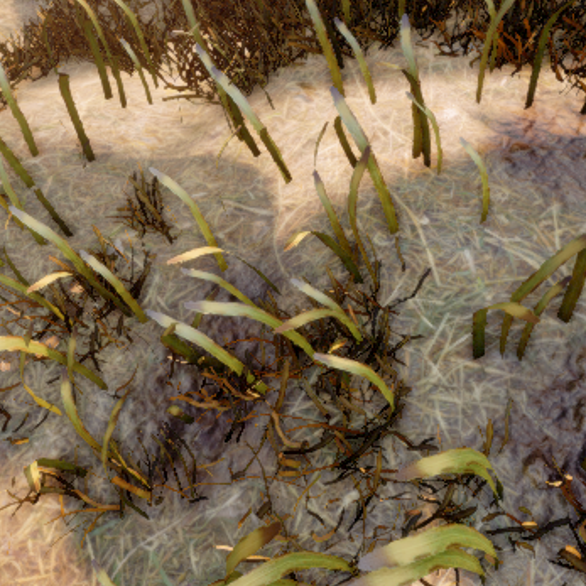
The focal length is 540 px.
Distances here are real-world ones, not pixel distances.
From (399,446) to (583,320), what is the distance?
1.15 metres

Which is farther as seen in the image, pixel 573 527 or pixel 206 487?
pixel 206 487

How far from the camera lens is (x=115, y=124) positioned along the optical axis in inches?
198

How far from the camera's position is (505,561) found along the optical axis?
2.27 meters

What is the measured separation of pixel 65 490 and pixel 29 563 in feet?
1.68

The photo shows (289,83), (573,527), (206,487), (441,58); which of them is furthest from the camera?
(289,83)

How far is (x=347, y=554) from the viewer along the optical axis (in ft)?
8.13

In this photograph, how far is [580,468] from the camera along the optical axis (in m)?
2.37

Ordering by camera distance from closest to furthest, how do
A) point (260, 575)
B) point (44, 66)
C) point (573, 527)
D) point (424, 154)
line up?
1. point (260, 575)
2. point (573, 527)
3. point (424, 154)
4. point (44, 66)

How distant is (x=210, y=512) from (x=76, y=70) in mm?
5294

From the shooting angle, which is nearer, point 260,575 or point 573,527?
point 260,575

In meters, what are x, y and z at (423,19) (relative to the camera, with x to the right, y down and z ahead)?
(1.15, -2.42, 4.63)

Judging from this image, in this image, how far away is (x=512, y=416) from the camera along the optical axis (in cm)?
257

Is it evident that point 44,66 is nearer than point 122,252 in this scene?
No

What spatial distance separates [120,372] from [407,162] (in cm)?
231

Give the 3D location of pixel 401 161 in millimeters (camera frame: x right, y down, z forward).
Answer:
(749, -912, 3646)

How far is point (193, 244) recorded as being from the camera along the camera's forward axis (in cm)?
387

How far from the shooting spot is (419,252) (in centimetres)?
320

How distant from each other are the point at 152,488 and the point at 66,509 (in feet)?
1.77

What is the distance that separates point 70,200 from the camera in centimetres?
442

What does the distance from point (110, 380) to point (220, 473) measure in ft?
3.09

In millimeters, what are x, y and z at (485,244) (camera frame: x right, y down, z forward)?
(1128, -292, 3098)

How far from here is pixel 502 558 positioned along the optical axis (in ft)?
7.48
